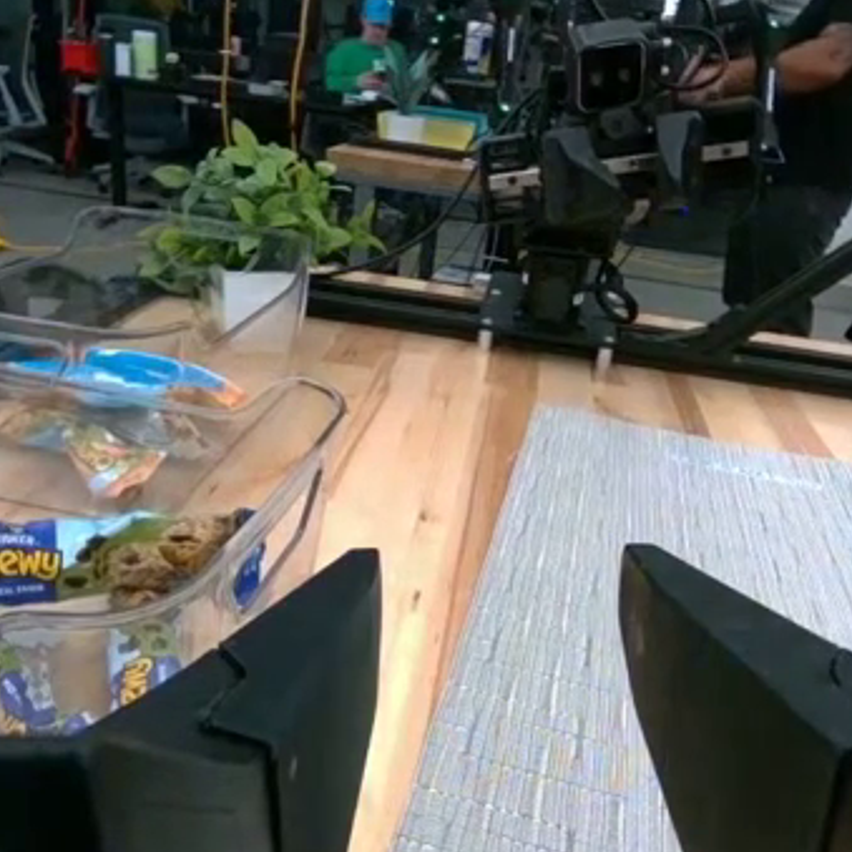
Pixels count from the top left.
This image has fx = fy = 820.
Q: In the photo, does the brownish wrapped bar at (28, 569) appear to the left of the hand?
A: Yes
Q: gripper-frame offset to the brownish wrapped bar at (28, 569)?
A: 15.8 centimeters left, then 8.8 centimeters down, then 16.5 centimeters forward
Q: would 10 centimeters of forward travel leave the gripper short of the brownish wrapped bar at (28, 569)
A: Yes
